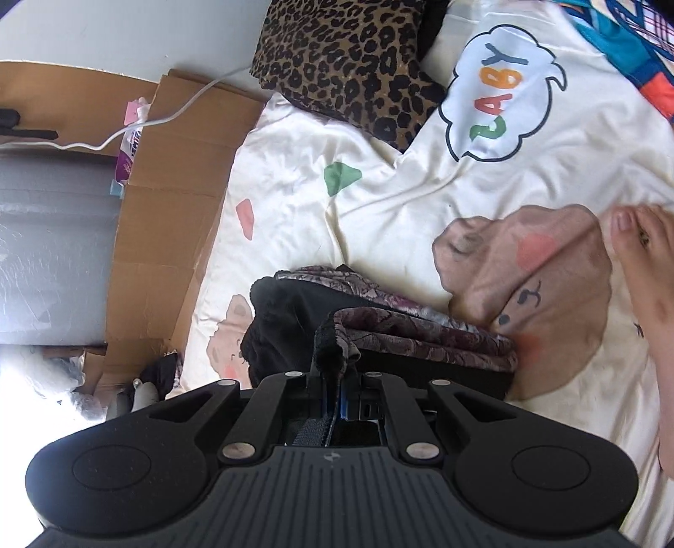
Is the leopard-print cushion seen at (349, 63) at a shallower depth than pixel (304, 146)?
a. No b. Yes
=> b
